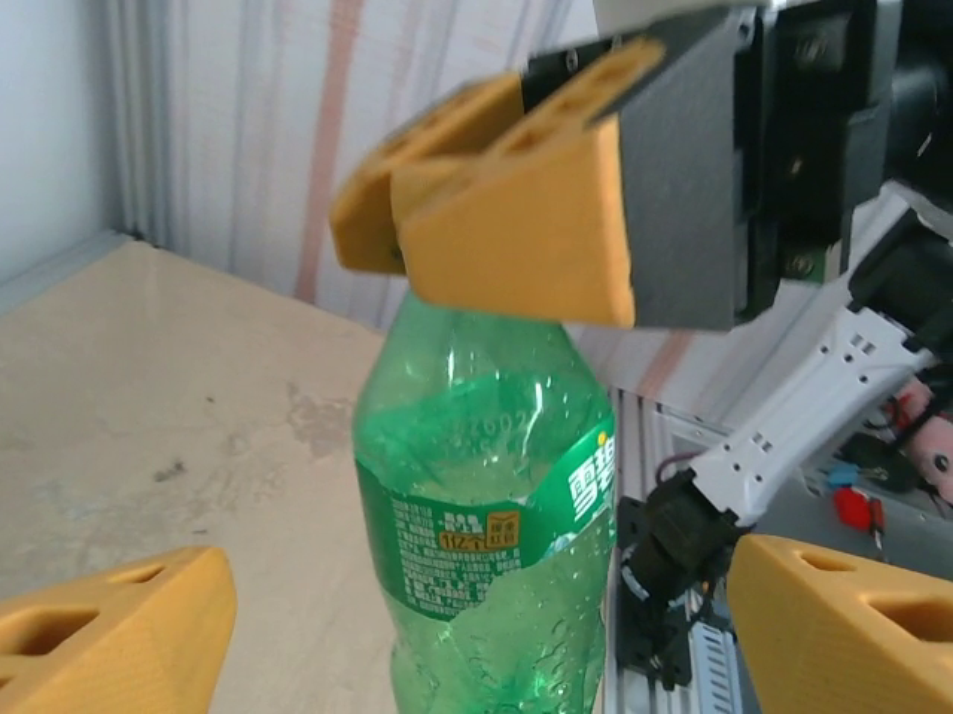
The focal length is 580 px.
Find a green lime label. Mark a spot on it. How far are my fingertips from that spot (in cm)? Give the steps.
Where the fingertips would meet: at (475, 564), depth ~ 9.4 cm
Green lime label: at (438, 554), depth ~ 12.2 cm
Ahead = object depth - fingertip depth = 12.2 - 9.4 = 2.8 cm
Right of the fingertips ~ -0.8 cm
Down from the fingertips ~ 0.8 cm
Total distance = sqrt(ahead**2 + right**2 + down**2) = sqrt(2.8**2 + (-0.8)**2 + 0.8**2) = 3.0 cm
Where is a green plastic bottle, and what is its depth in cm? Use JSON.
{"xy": [484, 424], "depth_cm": 12.1}
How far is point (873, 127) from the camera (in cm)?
11.7
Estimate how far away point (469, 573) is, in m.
0.122
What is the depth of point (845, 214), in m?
0.121
